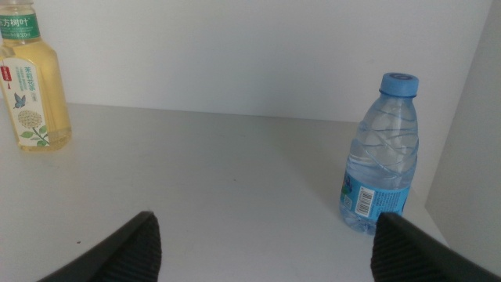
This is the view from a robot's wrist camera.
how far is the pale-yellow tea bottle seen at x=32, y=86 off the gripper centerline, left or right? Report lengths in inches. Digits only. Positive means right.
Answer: -10.9
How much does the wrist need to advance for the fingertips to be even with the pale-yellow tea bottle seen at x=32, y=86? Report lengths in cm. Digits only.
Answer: 33.4
